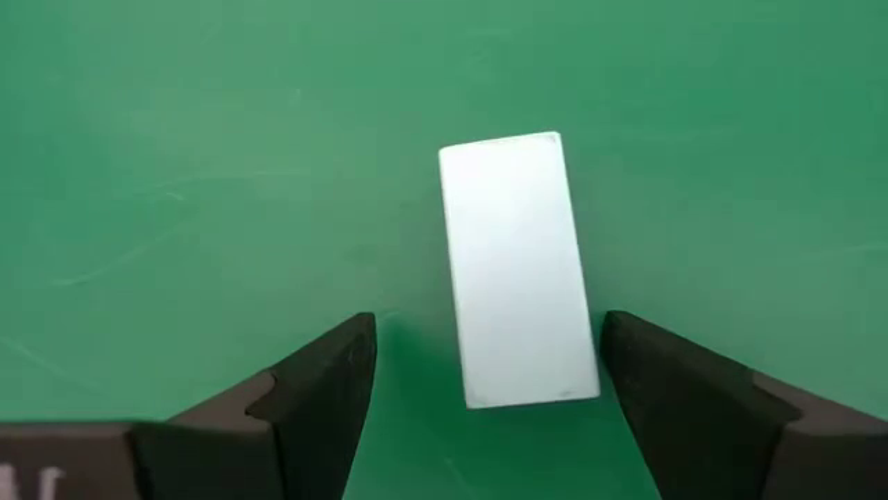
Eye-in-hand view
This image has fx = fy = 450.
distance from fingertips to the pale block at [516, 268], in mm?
25 mm.

